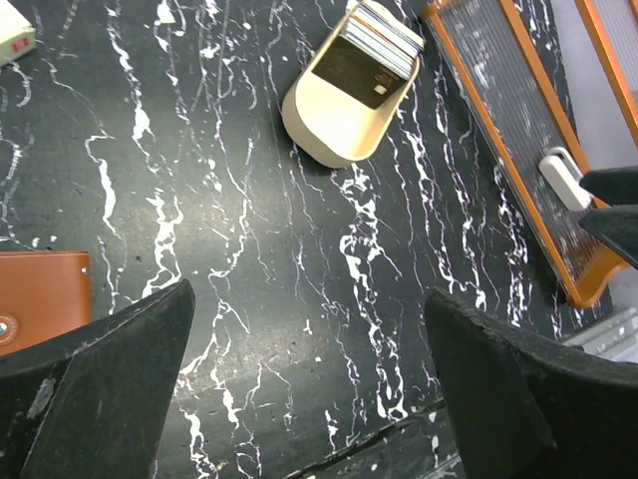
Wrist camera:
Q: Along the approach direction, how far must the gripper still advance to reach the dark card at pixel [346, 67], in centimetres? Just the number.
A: 32.4
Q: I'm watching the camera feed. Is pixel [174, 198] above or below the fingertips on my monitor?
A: above
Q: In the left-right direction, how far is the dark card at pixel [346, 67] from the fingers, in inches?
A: right: 1.4
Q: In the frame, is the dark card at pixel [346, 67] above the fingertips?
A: yes
